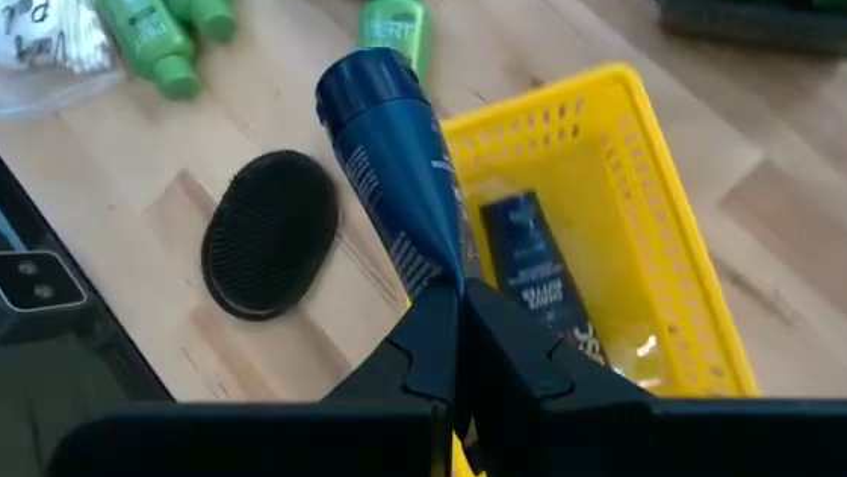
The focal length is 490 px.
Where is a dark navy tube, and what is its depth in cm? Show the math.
Position in the image: (374, 111)
Edge pixels: (359, 197), (447, 153)
Apparent size = √((447 − 359)² + (197 − 153)²) = 98 px
Actual size ≈ 2.3 cm
Depth = focal length × actual size / apparent size = 490 × 2.3 / 98 = 11.5 cm
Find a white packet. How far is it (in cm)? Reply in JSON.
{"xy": [52, 61], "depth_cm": 30.3}
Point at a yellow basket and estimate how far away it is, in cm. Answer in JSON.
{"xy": [566, 143], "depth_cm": 23.8}
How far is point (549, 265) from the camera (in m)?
0.22
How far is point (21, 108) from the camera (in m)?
0.32
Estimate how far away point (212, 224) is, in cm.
28.2
